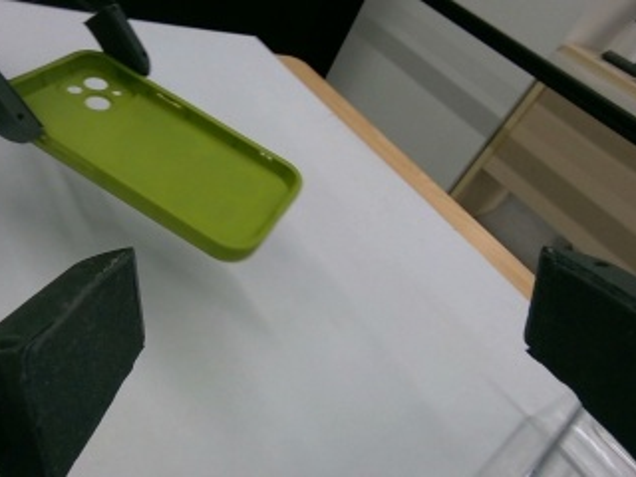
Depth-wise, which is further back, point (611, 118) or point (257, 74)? point (611, 118)
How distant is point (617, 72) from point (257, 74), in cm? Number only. 117.8
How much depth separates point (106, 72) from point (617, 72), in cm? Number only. 98.3
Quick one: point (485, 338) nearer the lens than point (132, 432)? no
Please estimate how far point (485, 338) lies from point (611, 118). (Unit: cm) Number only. 83.8
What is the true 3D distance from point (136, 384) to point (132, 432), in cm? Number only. 2.3
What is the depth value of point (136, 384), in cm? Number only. 20.8
